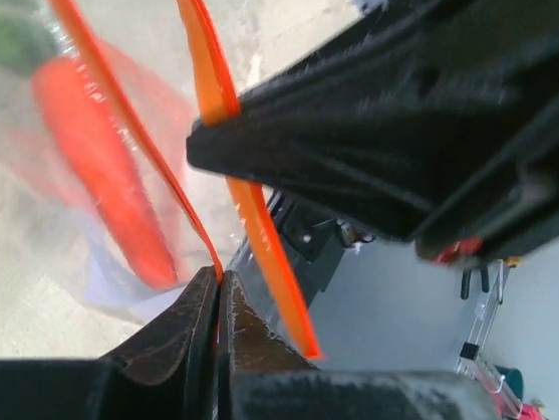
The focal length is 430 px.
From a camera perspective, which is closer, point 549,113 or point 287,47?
point 549,113

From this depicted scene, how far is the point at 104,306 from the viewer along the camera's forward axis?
369 millimetres

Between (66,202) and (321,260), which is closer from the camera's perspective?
(66,202)

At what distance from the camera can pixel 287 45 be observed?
0.514 metres

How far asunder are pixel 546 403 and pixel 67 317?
2.452 metres

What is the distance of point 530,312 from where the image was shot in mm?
2379

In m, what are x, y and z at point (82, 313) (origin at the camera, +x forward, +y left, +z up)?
(0.355, 0.167, -0.088)

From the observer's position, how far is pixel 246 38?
1.541ft

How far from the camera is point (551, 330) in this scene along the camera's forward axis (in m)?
2.289

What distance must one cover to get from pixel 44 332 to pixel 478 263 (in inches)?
12.93

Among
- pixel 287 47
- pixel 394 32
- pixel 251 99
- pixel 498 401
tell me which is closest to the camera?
pixel 394 32

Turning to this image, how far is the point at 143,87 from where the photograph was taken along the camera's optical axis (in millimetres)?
387

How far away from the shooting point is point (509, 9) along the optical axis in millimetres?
85

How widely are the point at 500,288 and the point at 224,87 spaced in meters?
0.928

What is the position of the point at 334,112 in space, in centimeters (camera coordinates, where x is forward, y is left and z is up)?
(11.8, -1.5, 2.6)

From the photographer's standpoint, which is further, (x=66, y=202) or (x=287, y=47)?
(x=287, y=47)

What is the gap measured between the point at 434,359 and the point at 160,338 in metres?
0.762

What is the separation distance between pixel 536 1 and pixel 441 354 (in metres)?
0.779

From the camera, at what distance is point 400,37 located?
0.356 feet

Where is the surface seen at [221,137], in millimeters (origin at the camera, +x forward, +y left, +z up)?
(135, 19, 23)

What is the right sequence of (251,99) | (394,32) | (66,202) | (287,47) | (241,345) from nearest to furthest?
(241,345) < (394,32) < (251,99) < (66,202) < (287,47)

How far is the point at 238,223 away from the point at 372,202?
12.97 inches

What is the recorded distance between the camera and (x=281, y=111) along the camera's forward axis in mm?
125
